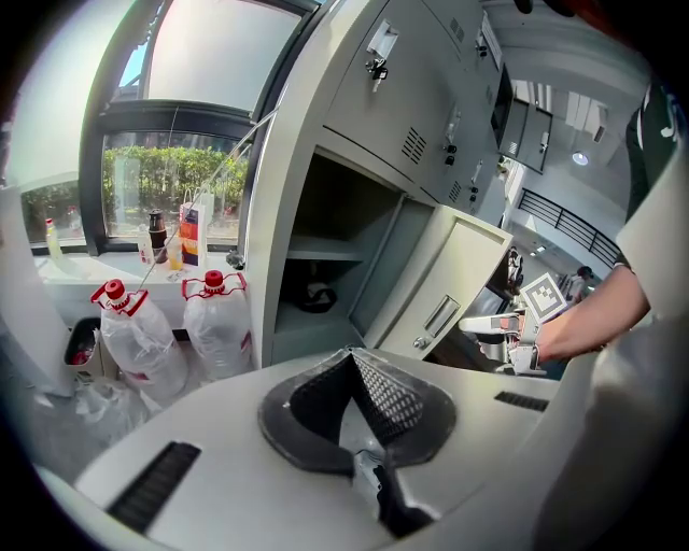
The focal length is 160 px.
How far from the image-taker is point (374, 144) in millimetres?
249

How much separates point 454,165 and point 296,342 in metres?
0.723

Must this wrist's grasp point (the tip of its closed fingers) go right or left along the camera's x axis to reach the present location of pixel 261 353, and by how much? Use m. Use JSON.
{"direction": "left", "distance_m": 0.248}

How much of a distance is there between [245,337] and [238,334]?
0.174ft

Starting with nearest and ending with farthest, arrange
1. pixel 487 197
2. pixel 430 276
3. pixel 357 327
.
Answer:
pixel 430 276, pixel 357 327, pixel 487 197

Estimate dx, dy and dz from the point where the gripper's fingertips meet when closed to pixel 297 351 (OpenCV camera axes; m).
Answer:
(-0.158, 0.188, 0.352)

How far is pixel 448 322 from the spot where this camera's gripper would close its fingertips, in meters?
0.260

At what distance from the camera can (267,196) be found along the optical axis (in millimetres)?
314

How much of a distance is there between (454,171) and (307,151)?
472 mm

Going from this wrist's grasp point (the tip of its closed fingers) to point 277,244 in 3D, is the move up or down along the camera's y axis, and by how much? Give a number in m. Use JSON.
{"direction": "up", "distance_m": 0.102}

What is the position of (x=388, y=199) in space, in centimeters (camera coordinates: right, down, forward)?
(11.2, -19.9, 41.1)

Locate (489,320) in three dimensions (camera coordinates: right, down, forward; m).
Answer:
(0.245, 0.081, 0.221)

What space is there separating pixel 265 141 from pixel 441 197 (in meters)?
0.786

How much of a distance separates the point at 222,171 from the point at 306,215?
53.1 centimetres

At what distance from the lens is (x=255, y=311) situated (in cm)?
43.2

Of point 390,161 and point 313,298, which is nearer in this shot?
point 390,161

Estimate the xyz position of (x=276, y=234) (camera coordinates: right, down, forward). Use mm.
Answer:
(-117, -65, 256)

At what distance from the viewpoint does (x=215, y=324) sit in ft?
1.505

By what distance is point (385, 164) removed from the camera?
0.285 meters

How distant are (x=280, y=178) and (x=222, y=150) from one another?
2.439 feet

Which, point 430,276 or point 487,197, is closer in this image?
point 430,276

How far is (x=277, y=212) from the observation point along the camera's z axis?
0.240 m

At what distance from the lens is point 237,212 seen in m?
0.782

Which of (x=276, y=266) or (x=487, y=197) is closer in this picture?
(x=276, y=266)

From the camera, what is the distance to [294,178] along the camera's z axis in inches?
8.68

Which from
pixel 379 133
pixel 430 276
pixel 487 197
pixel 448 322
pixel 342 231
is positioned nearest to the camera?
pixel 379 133

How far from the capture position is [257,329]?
1.389ft
